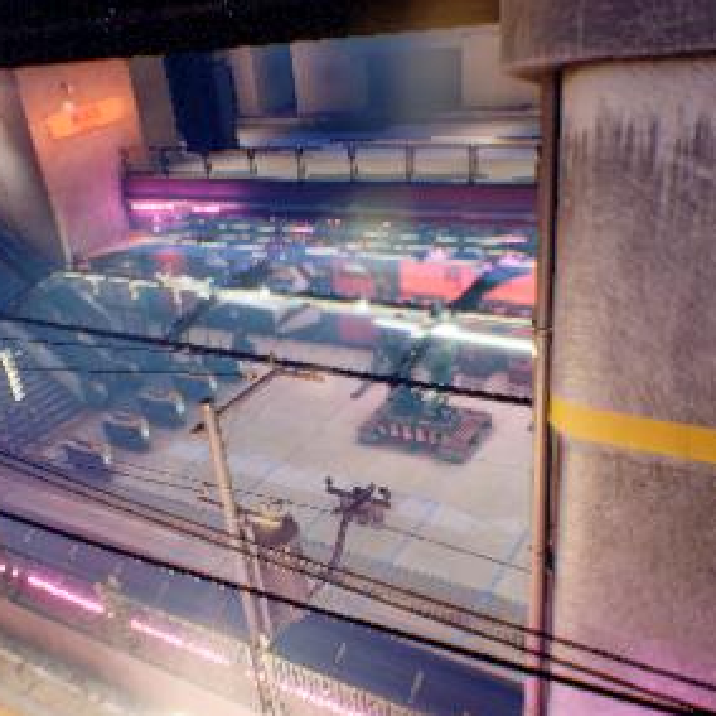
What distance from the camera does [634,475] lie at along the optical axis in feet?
24.7

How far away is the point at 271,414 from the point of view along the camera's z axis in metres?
31.5

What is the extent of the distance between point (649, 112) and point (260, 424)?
25595 millimetres

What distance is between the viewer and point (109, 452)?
27858mm

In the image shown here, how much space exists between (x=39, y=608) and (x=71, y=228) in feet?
94.0

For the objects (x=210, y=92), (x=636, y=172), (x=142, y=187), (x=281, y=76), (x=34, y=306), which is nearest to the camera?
(x=636, y=172)

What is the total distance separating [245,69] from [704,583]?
55.5 meters

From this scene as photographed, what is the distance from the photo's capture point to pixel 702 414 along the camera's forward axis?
6927 mm

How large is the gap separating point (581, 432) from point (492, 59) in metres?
45.9

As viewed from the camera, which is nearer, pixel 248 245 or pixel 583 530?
pixel 583 530

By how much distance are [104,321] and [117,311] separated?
330 centimetres

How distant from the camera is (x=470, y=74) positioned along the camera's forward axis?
166 feet

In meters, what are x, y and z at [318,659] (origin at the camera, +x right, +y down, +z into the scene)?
(-1.11, 8.34, 21.32)

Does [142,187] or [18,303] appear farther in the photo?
[142,187]

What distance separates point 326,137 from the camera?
50.1 metres

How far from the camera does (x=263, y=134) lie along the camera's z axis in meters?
53.5

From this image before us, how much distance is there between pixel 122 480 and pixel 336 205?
1409 centimetres

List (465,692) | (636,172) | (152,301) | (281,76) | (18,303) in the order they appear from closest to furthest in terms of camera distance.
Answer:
(636,172)
(465,692)
(18,303)
(152,301)
(281,76)

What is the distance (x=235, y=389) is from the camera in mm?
33774

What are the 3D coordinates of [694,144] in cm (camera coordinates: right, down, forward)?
(235, -145, 619)

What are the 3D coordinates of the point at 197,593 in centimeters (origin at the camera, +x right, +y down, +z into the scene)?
(-487, 716, 2330)

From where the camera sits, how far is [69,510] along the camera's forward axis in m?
26.6

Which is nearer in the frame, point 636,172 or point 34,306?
point 636,172
